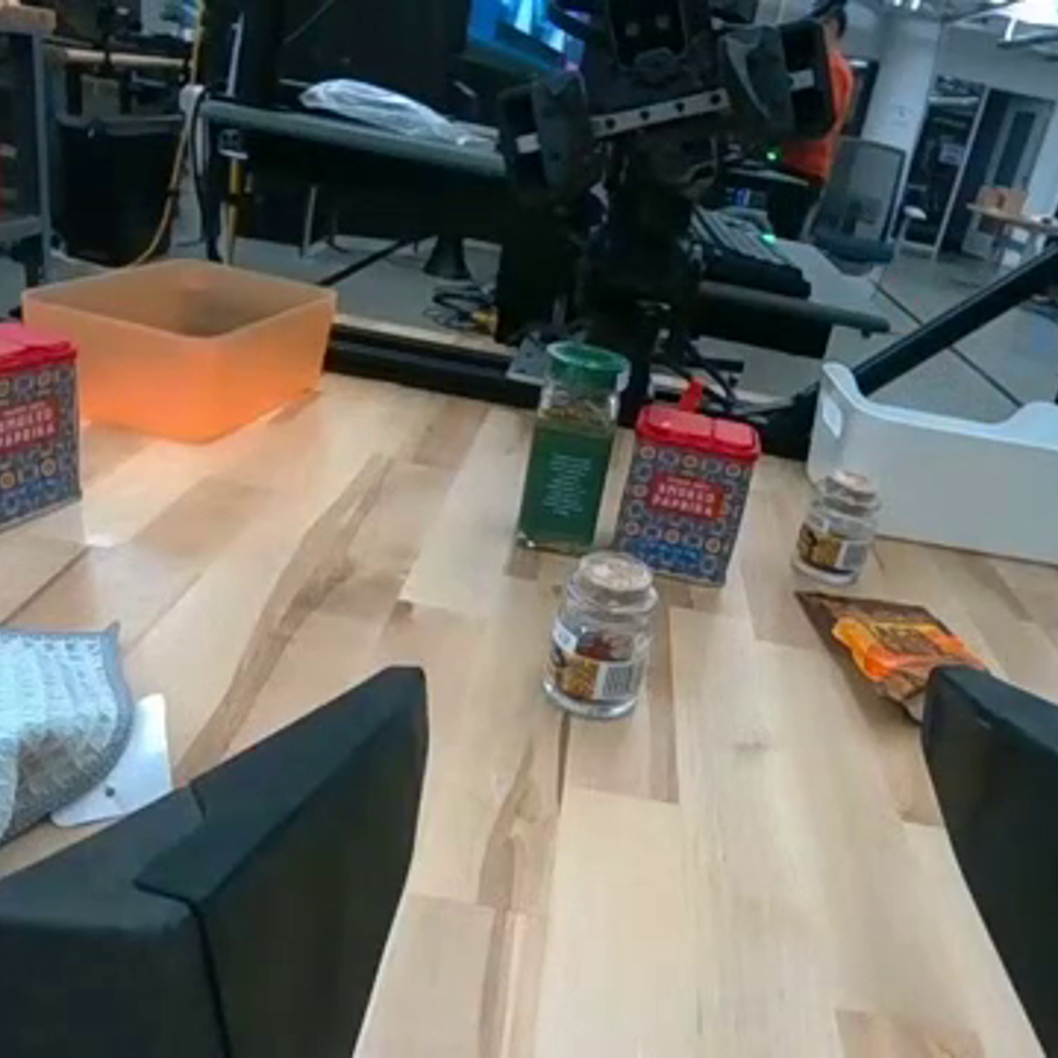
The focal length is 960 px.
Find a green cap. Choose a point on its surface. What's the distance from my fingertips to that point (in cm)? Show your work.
Where the fingertips would meet: pixel (682, 705), depth ≈ 11.0 cm
Green cap: pixel (589, 368), depth ≈ 48.8 cm
Forward = object depth - fingertip depth = 48.8 - 11.0 = 37.8 cm
Right of the fingertips ≈ -1.2 cm
Down from the fingertips ≈ -10.6 cm
Straight-line distance = √(forward² + right² + down²) = √(37.8² + (-1.2)² + (-10.6)²) = 39.3 cm
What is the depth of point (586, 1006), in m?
0.27
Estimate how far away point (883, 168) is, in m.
3.61
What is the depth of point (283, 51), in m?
1.15
